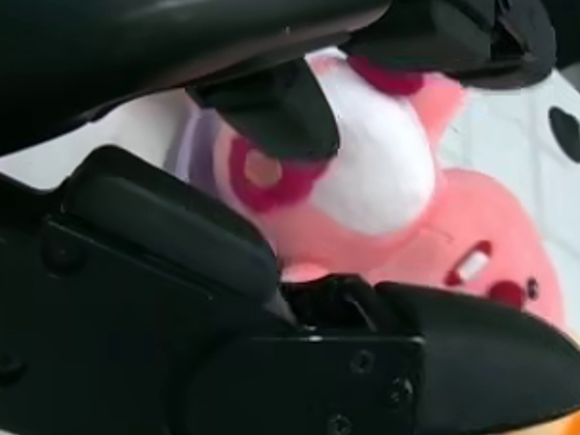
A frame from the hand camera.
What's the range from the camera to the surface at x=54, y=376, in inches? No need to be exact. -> 3 inches
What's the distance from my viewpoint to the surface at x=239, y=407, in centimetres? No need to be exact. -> 9 centimetres
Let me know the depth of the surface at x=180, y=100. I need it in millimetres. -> 374 millimetres
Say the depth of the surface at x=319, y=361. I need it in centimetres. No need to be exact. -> 10 centimetres
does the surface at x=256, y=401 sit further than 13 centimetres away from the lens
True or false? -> False
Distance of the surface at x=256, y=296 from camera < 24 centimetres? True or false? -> True
